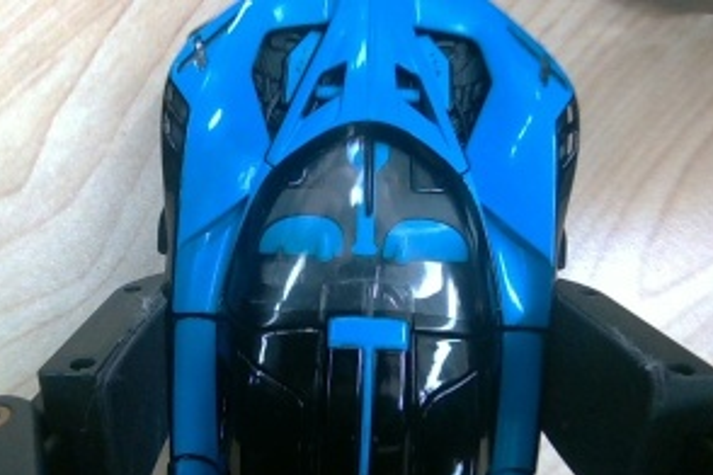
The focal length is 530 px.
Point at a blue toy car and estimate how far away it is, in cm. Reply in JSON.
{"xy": [369, 127], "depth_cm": 7.8}
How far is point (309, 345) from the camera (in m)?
0.073
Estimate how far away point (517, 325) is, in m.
0.080
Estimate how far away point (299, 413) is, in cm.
7.3
